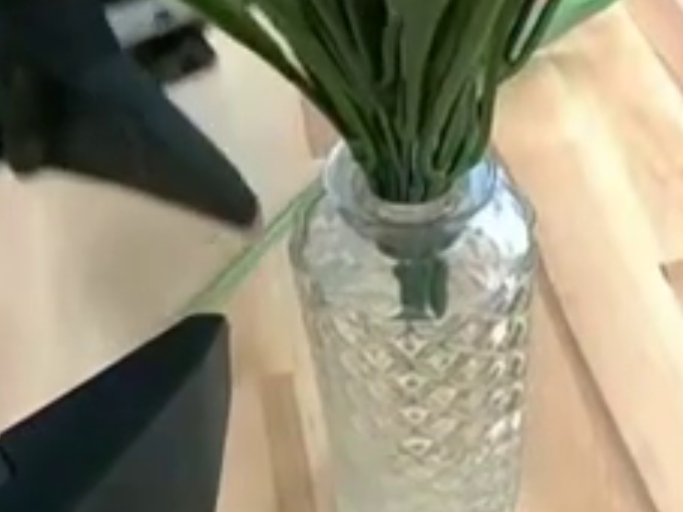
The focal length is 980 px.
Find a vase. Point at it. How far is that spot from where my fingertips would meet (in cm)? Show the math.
Where the fingertips would meet: pixel (498, 365), depth ≈ 10.9 cm
Vase: pixel (416, 374), depth ≈ 21.3 cm
Ahead = object depth - fingertip depth = 21.3 - 10.9 = 10.4 cm
Right of the fingertips ≈ -0.8 cm
Down from the fingertips ≈ 2.0 cm
Straight-line distance = √(ahead² + right² + down²) = √(10.4² + (-0.8)² + 2.0²) = 10.6 cm
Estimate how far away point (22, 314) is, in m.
0.349
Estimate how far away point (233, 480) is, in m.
0.302
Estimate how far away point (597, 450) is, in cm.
30.4
